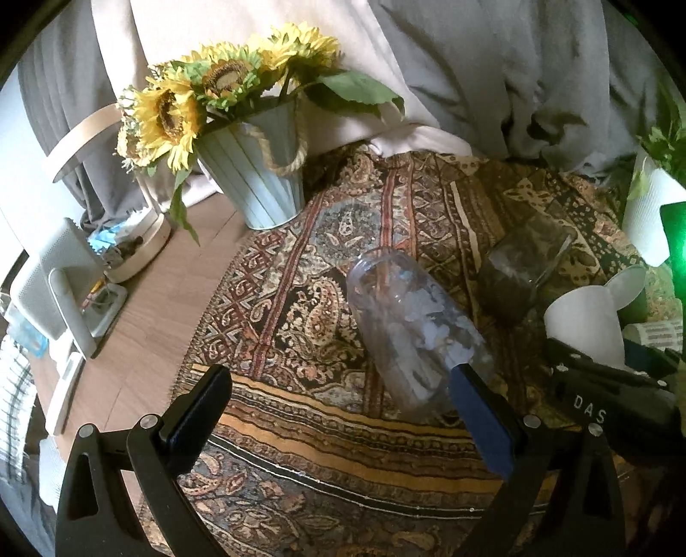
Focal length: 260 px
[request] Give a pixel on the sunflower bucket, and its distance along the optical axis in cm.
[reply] (257, 180), 28.7cm
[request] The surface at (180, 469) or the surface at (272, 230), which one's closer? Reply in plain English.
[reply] I'd say the surface at (180, 469).
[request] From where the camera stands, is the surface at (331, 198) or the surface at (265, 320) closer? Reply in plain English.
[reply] The surface at (265, 320), it seems.
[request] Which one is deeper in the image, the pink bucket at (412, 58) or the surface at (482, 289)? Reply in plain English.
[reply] This image doesn't seem to have a pink bucket in it.
